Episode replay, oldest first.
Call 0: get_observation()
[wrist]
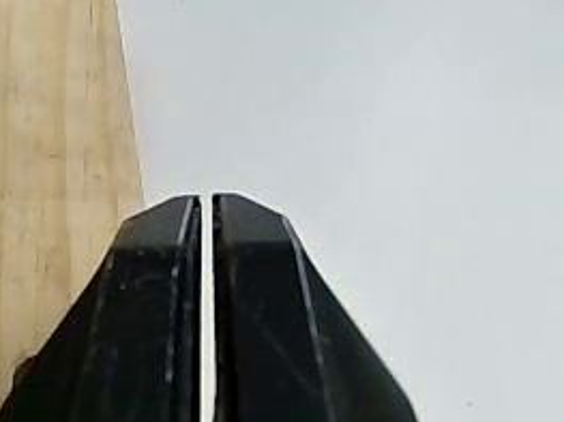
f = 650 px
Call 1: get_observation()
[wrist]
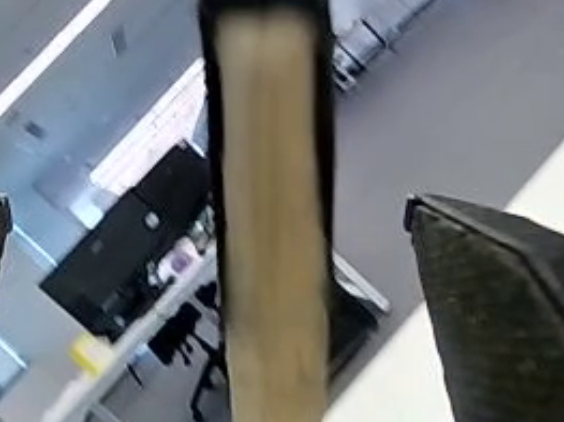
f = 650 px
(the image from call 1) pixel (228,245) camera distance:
0.10 m
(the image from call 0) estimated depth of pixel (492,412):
0.18 m
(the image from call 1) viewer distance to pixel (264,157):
0.09 m
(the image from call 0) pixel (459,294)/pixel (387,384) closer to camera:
Pixel (387,384)
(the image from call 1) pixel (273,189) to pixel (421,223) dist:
0.02 m
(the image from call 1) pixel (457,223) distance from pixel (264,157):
0.03 m
